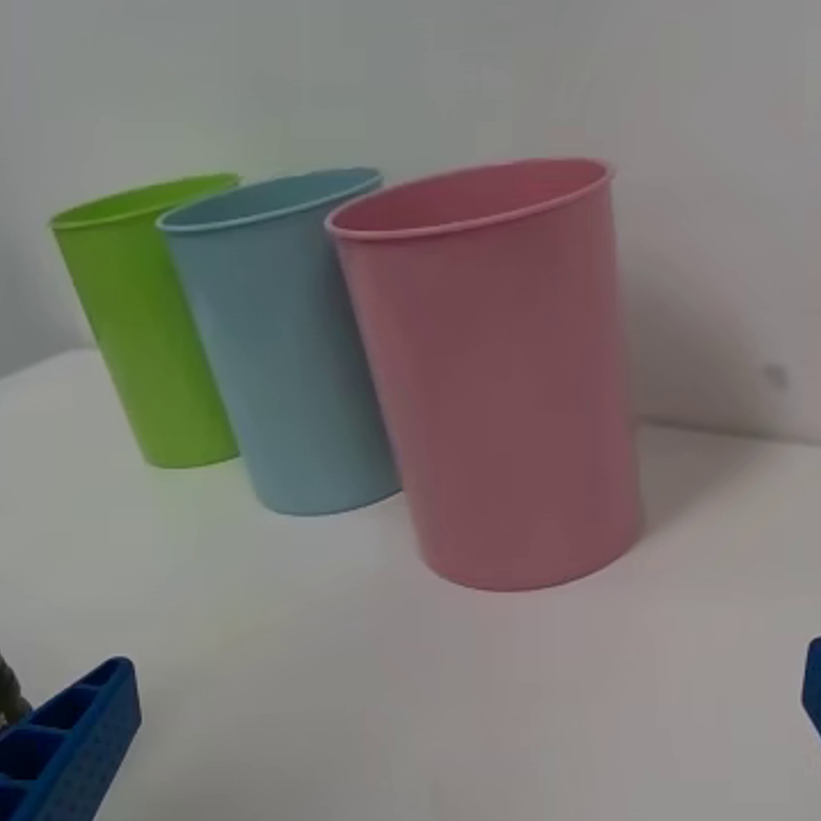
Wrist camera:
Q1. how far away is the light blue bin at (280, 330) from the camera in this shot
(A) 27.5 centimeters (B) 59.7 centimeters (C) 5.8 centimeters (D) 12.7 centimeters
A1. (B)

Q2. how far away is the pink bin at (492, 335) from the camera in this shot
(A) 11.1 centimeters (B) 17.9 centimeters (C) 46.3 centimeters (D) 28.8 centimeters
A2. (C)

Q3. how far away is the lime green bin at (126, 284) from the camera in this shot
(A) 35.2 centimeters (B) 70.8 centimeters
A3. (B)

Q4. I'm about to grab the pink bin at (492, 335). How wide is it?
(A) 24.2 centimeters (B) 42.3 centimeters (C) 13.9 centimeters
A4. (C)

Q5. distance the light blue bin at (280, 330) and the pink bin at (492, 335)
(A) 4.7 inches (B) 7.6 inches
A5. (B)

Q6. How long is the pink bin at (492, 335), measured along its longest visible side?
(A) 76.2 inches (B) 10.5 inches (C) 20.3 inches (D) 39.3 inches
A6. (B)

